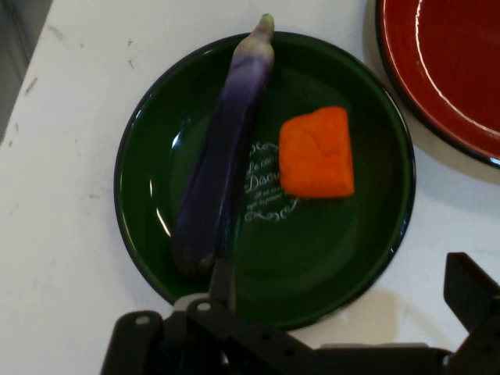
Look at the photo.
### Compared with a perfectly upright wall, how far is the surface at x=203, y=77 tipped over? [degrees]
31

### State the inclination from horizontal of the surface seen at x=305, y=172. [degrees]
24

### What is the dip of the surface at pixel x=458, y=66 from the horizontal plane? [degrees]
7

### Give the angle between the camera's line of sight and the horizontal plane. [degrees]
75

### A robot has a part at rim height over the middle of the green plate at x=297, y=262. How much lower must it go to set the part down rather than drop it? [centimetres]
3

